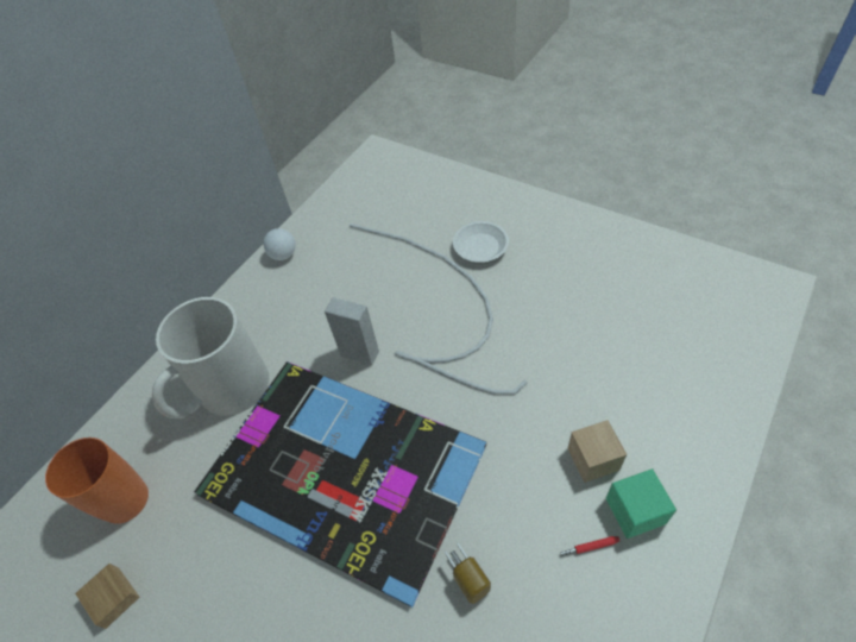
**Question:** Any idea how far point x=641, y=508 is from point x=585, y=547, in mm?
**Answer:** 61

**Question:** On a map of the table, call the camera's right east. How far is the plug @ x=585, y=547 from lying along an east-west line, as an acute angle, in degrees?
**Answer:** 13

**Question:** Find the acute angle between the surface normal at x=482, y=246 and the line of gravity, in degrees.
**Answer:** 0

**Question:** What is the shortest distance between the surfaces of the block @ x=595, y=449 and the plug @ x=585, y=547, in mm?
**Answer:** 53

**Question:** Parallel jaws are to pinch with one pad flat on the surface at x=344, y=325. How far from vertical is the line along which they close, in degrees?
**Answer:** 90

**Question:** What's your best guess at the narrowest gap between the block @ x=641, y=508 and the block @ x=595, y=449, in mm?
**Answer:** 19

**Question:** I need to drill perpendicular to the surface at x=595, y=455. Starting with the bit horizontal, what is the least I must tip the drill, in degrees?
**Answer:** 90

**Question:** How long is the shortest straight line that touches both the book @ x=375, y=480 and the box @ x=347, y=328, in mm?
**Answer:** 33

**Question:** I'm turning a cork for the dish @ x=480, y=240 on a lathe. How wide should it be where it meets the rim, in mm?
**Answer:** 62

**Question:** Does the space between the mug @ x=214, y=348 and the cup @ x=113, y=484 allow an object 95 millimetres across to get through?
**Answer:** Nope

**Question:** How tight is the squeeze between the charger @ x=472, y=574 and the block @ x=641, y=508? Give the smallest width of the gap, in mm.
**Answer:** 129

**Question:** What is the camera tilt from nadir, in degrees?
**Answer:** 37

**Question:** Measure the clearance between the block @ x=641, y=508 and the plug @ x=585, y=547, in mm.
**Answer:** 7

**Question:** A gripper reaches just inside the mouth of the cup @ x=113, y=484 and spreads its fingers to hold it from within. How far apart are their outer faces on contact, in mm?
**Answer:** 54

